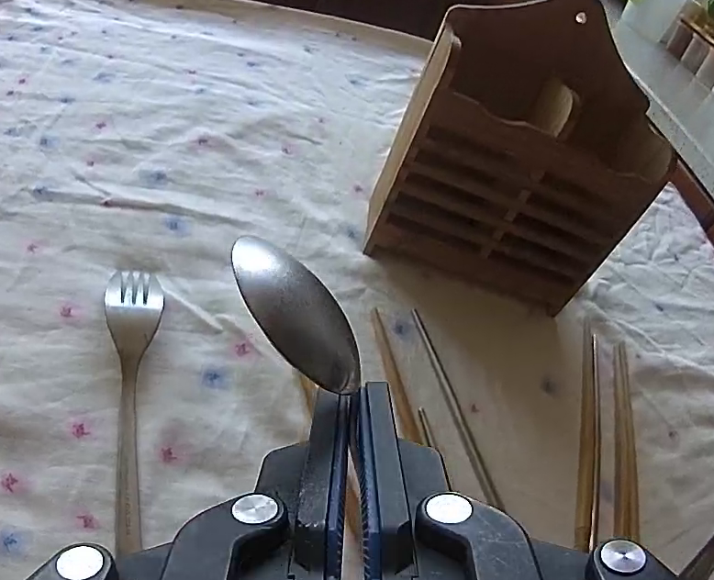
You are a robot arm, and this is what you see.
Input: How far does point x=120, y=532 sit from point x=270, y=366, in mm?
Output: 108 millimeters
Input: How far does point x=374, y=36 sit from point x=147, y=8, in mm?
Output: 237 millimeters
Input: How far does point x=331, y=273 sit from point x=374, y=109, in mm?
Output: 206 millimeters
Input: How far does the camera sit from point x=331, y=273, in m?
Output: 0.32 meters
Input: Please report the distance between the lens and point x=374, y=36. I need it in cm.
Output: 55 centimeters
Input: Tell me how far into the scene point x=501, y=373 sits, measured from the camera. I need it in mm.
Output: 318 millimeters
